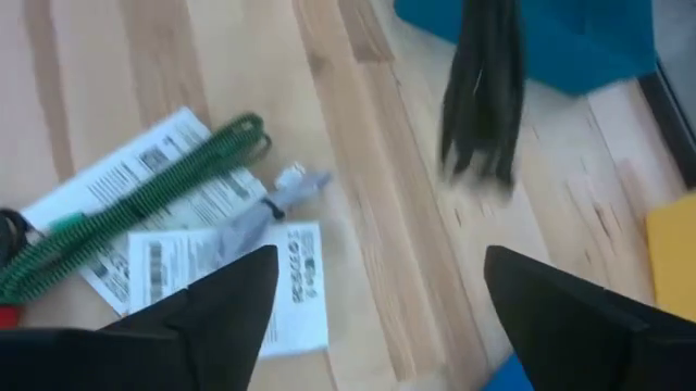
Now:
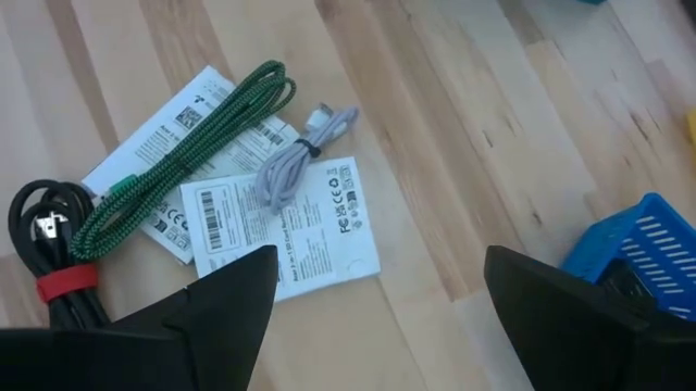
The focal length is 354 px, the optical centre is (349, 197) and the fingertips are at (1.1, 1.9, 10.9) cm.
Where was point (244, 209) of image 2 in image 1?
[194, 266]
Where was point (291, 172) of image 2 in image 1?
[253, 230]
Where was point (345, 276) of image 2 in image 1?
[291, 347]
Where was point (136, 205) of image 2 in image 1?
[76, 247]
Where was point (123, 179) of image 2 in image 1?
[68, 214]
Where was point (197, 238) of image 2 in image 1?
[136, 293]
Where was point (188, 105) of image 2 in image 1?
[156, 145]
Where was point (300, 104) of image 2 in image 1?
[273, 161]
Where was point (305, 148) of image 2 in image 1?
[268, 210]
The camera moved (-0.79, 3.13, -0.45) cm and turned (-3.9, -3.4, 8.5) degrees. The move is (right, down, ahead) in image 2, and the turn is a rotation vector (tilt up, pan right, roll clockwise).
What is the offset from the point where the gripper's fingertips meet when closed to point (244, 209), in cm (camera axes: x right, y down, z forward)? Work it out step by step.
In image 1: (194, 266)
Lens distortion: small
Without the rotation = (194, 266) rotated by (3.9, 3.4, -8.5) degrees = (230, 260)
Disparity in y = 260 − 209 = 51 px
Pixels from centre = 260 − 197 = 63 px
Depth = (focal length × move down − pixels from centre × move ahead) ÷ disparity = (354 × 3.13 − 63 × (-0.45)) ÷ 51 = (1108.02 − (-28.35)) ÷ 51 = 1136.37 ÷ 51 = 22.3 cm
Right of the camera = (x − centre x) × depth ÷ focal length = (244 − 349) × 22.3 ÷ 354 = -6.6 cm
Down from the camera = (y − centre y) × depth ÷ focal length = (209 − 197) × 22.3 ÷ 354 = 0.8 cm
Offset = (right, down, depth) − fingertips = (-6.6, 0.8, 22.3) − (1.1, 1.9, 10.9) = (-7.7, -1.1, 11.4) cm
Would closing now pinch that exact spot? no
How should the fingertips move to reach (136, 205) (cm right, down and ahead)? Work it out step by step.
In image 1: (76, 247)
Lens distortion: small
Without the rotation = (76, 247) rotated by (3.9, 3.4, -8.5) degrees = (119, 257)
Disparity in y = 257 − 205 = 52 px
Pixels from centre = 257 − 197 = 60 px
Depth = (focal length × move down − pixels from centre × move ahead) ÷ disparity = (354 × 3.13 − 60 × (-0.45)) ÷ 52 = (1108.02 − (-27)) ÷ 52 = 1135.02 ÷ 52 = 21.8 cm
Right of the camera = (x − centre x) × depth ÷ focal length = (136 − 349) × 21.8 ÷ 354 = -13.1 cm
Down from the camera = (y − centre y) × depth ÷ focal length = (205 − 197) × 21.8 ÷ 354 = 0.5 cm
Offset = (right, down, depth) − fingertips = (-13.1, 0.5, 21.8) − (1.1, 1.9, 10.9) = (-14.2, -1.4, 10.9) cm
Would closing now pinch that exact spot? no
